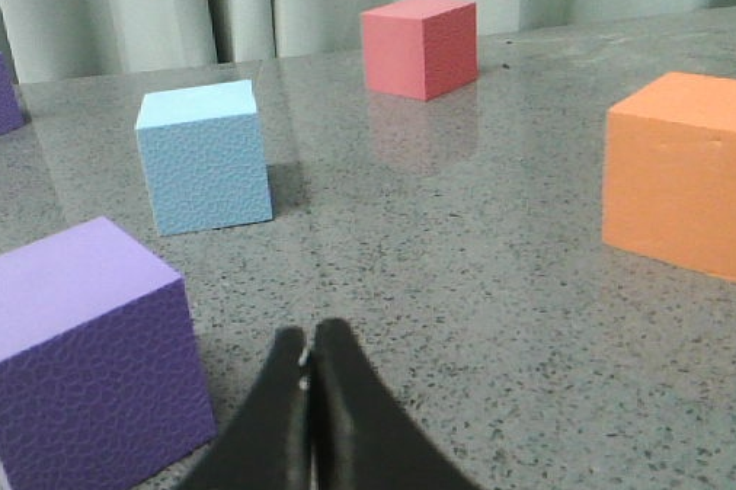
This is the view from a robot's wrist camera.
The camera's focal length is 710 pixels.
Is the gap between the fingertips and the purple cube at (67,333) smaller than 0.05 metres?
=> nope
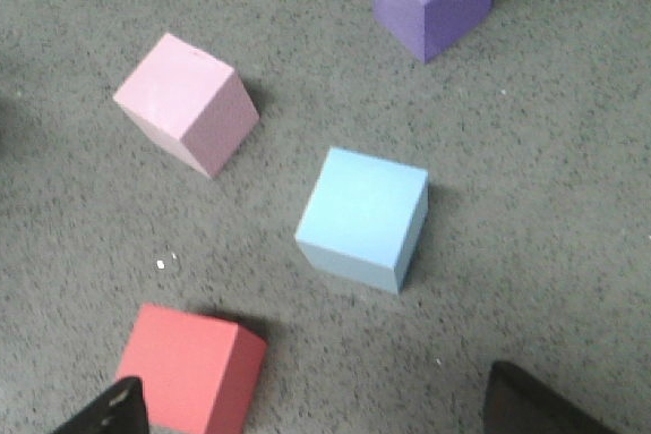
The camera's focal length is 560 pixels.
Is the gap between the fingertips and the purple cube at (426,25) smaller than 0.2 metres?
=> nope
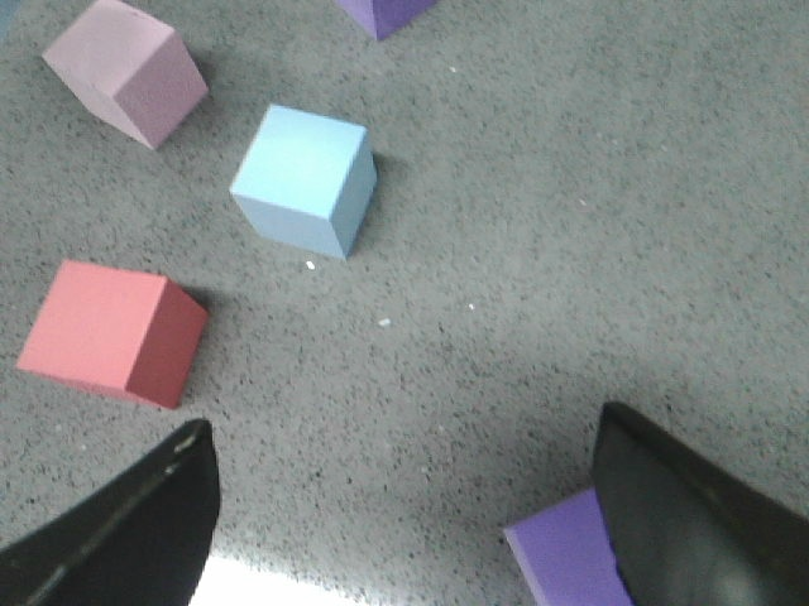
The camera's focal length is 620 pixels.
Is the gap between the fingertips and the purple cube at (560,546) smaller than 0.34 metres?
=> yep
